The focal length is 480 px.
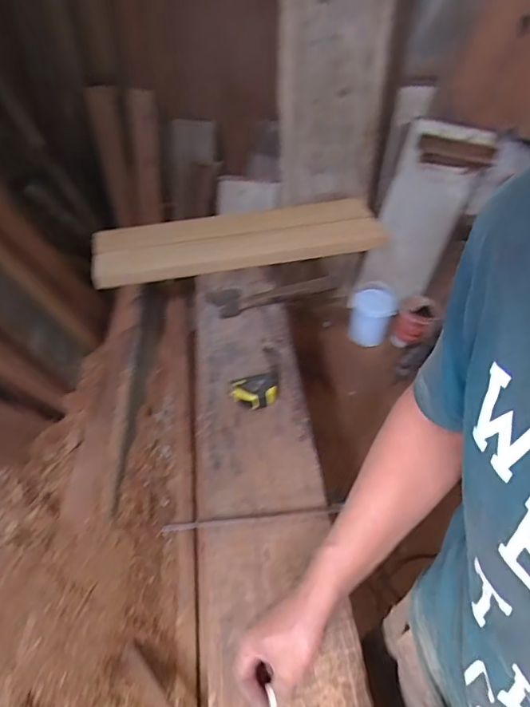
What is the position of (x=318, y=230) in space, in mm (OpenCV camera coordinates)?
(151, -345, 1330)

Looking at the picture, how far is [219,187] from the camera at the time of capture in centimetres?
198.3

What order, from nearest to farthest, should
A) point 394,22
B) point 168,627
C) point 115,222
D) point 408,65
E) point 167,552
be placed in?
point 168,627
point 167,552
point 394,22
point 408,65
point 115,222

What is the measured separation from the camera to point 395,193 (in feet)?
6.502

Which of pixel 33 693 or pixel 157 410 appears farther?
pixel 157 410

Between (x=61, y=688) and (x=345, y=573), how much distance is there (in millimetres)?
553

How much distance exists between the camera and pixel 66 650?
0.761 metres

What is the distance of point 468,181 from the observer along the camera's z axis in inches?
81.50

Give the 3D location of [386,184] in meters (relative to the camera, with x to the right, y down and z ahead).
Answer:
(0.573, -0.795, 2.241)

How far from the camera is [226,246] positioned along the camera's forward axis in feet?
4.182

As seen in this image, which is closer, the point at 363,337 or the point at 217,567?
the point at 217,567

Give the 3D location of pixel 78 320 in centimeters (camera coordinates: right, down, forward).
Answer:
(-54.4, -9.7, 139.0)

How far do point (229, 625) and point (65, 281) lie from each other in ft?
3.910

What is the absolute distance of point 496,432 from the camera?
284mm

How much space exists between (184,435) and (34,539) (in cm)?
37.2

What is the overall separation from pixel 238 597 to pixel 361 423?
3.874ft

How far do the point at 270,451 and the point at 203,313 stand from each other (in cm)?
39.6

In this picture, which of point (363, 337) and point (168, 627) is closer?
point (168, 627)

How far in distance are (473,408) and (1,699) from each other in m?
0.870

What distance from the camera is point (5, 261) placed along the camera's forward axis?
3.809 feet

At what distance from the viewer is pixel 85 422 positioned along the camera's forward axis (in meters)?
1.183

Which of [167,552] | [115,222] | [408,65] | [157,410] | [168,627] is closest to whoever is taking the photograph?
[168,627]

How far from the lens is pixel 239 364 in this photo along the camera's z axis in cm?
102.9
